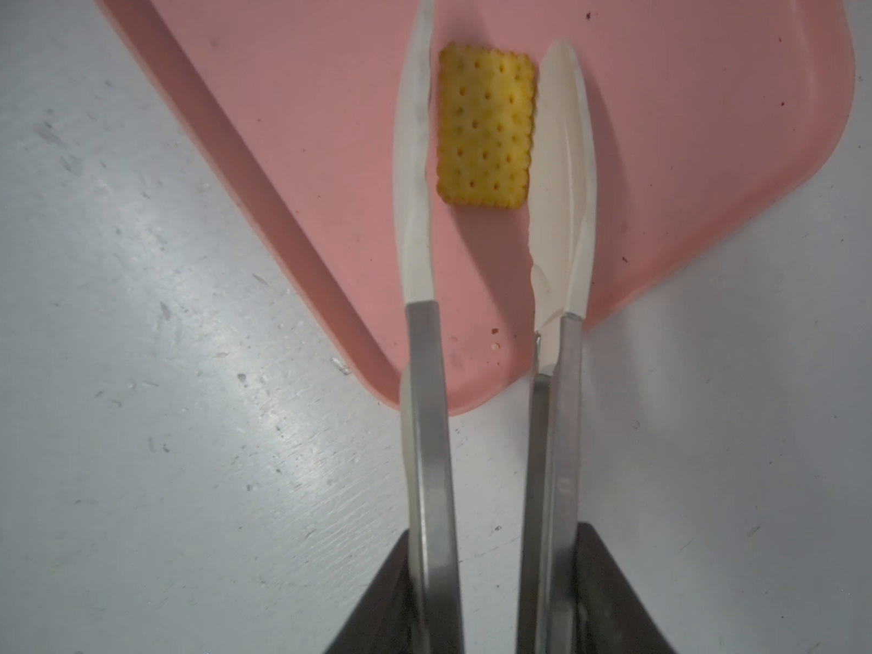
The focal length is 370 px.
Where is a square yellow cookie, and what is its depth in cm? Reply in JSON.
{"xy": [485, 103], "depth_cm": 12.6}
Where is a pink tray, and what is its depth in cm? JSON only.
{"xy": [721, 83], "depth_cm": 15.1}
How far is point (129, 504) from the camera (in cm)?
14.1
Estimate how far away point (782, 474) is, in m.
0.192
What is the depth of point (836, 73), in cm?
15.4
